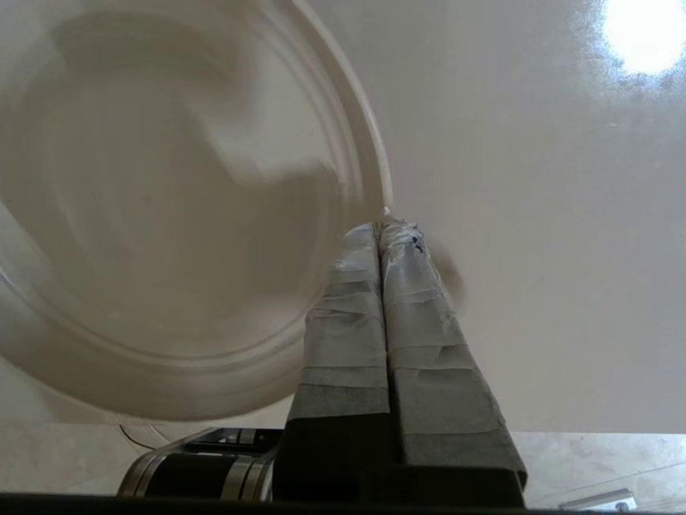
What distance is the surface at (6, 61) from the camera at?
6.5 inches

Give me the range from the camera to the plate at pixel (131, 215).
7.5 inches

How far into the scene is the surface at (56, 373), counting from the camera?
8.1 inches

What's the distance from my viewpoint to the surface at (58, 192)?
7.4 inches

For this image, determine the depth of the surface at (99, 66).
6.5 inches

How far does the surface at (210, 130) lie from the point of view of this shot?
6.8 inches

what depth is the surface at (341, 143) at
6.7 inches

